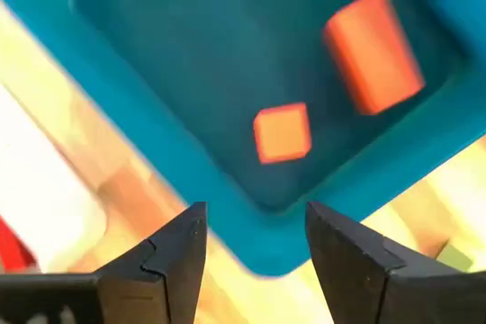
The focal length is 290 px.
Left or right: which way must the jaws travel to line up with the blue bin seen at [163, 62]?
Left.

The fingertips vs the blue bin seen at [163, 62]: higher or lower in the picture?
Lower.

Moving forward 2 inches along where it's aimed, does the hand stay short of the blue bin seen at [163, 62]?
Yes.

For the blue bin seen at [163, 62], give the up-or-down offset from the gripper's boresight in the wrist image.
Up by 2 inches.

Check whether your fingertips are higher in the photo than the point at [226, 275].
Yes.

